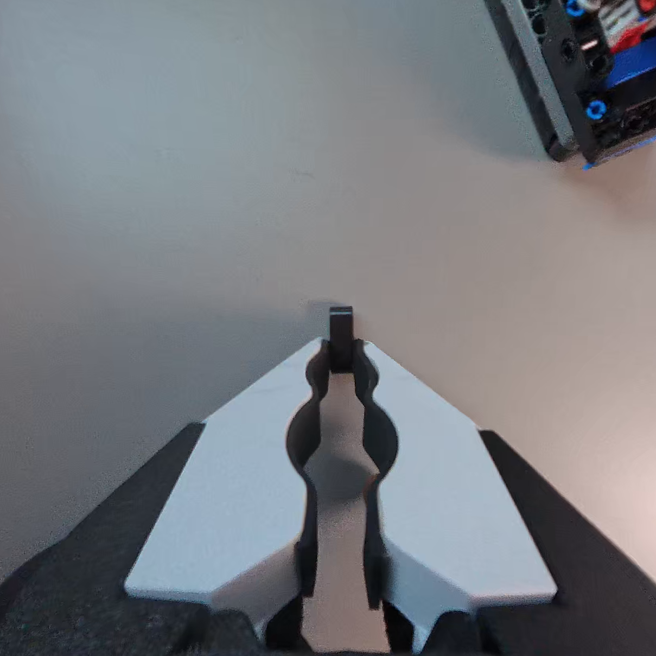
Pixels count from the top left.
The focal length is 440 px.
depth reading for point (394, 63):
167 millimetres
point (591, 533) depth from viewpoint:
66 millimetres
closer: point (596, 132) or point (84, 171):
Point (596, 132)
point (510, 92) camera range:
164 millimetres
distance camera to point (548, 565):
61 millimetres
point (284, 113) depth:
168 millimetres
